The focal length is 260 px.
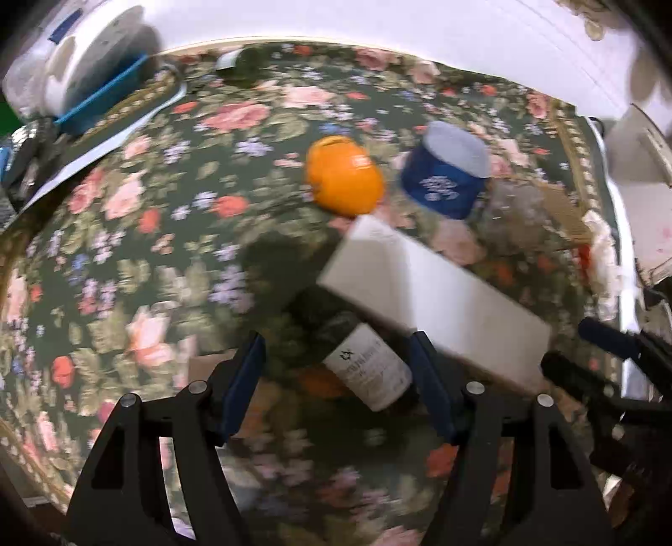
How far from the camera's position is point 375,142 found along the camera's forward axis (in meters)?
0.197

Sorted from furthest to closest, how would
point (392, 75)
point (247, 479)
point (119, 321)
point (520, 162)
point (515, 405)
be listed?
point (392, 75) → point (520, 162) → point (119, 321) → point (247, 479) → point (515, 405)

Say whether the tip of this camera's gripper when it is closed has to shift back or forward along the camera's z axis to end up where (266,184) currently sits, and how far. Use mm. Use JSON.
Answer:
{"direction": "forward", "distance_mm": 34}

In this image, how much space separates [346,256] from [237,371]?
73 mm

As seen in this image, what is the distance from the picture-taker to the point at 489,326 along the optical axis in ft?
0.405

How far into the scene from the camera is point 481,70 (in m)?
0.228

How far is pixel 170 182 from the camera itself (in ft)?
0.516

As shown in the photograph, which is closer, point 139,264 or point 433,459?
point 433,459

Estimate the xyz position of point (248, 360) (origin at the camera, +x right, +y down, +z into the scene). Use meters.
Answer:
(-0.034, 0.034, 0.091)

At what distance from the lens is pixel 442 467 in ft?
0.345

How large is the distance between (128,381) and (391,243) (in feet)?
0.556

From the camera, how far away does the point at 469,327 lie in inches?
4.79

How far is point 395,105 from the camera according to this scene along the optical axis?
23.2cm

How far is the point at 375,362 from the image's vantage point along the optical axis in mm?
102

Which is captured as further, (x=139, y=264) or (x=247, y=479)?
(x=139, y=264)

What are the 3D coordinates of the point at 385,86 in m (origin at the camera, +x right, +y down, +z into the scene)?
(0.059, -0.223, 0.250)

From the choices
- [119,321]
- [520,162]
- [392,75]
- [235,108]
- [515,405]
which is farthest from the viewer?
[392,75]

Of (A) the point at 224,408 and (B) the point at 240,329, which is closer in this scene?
(A) the point at 224,408

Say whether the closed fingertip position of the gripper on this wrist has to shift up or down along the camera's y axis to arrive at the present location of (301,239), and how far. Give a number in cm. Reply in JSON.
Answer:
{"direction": "up", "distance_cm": 5.4}

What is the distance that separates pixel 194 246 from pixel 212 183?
5.1 centimetres

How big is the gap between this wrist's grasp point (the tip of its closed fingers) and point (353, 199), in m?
0.073

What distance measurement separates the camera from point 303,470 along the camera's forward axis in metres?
0.100

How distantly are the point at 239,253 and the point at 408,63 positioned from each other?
304 mm

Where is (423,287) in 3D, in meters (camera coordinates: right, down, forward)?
(0.044, 0.008, 0.126)

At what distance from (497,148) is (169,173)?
33.1 centimetres

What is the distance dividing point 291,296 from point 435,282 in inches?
3.01

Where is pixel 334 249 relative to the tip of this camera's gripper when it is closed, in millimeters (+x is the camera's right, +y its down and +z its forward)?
(-1, -47, 20)
